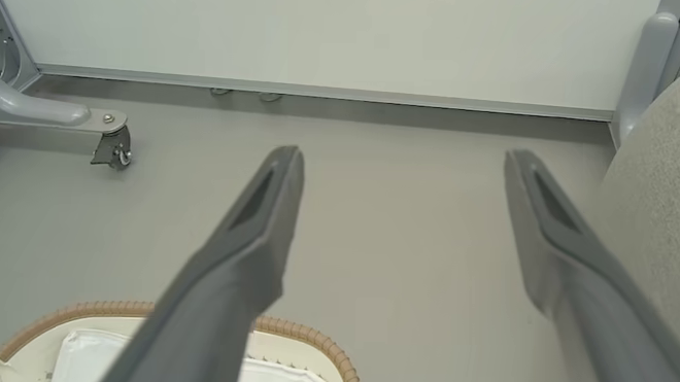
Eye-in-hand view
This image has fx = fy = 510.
distance camera to the point at (156, 68): 81cm.
farther from camera (the point at (472, 189) vs the point at (225, 286)): The point at (472, 189).
camera range to the point at (151, 280): 65cm.
the point at (242, 9) depth value: 70cm.
the point at (207, 37) distance from viewpoint: 75cm.
